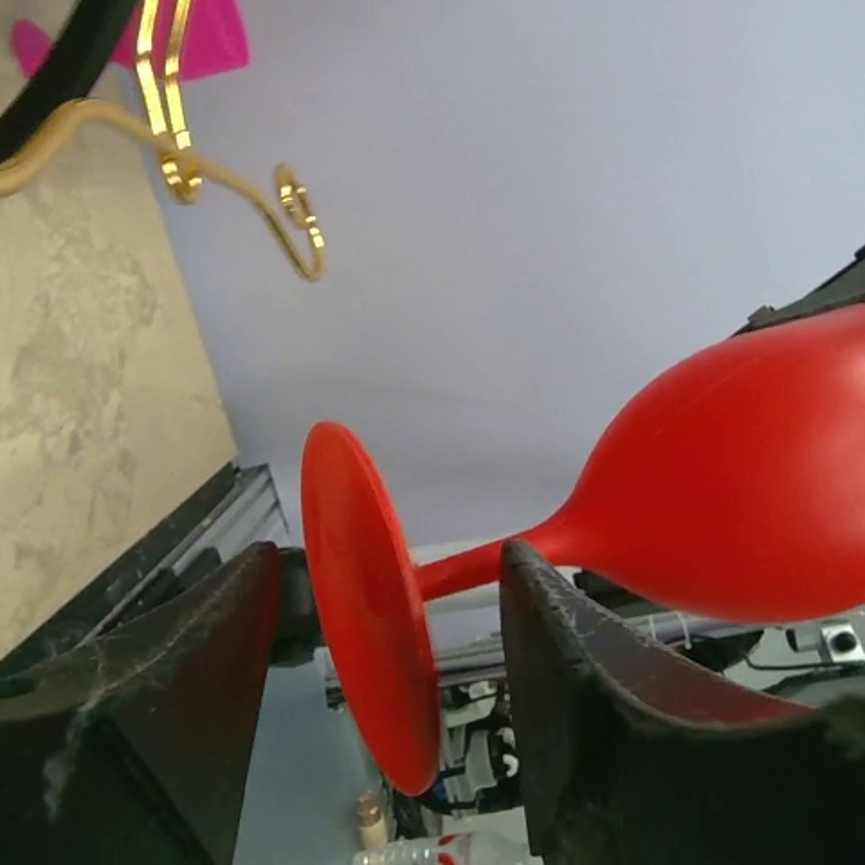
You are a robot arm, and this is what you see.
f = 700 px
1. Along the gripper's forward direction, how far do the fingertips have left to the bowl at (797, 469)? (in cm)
1.9 centimetres.
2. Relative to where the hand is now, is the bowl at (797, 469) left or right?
Right.
